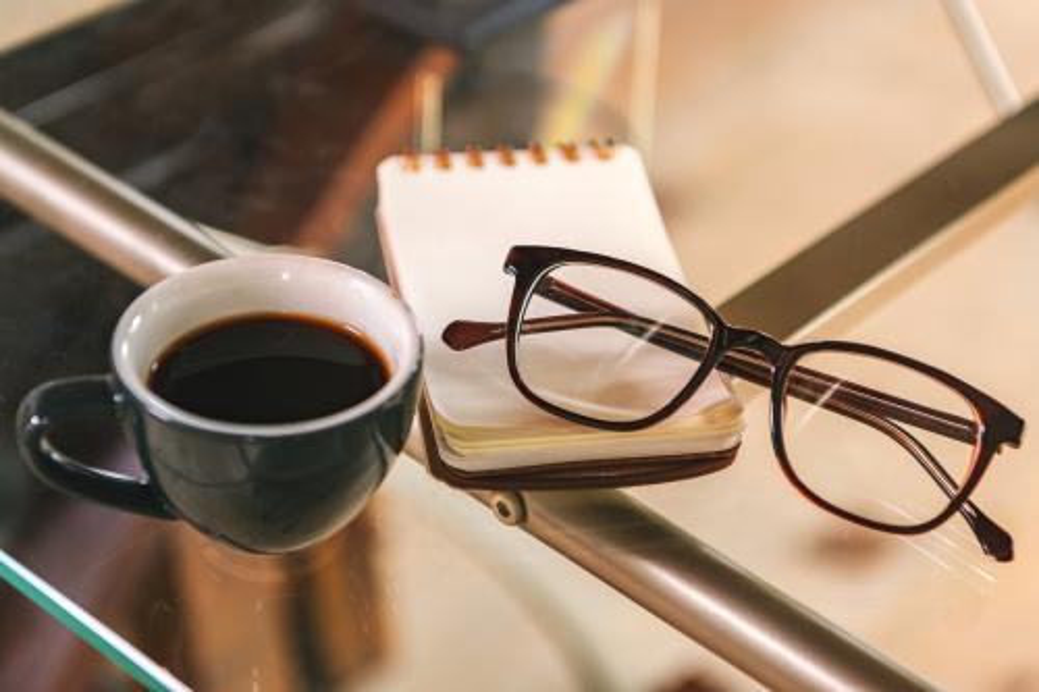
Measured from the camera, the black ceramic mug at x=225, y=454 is 52.0 cm away.
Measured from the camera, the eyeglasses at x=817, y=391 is 59.7 cm away.
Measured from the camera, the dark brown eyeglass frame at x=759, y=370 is 60.3 cm away.
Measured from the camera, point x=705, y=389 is 59.1 cm away.
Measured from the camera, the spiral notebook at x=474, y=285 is 61.9 cm away.
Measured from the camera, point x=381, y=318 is 56.1 cm away.
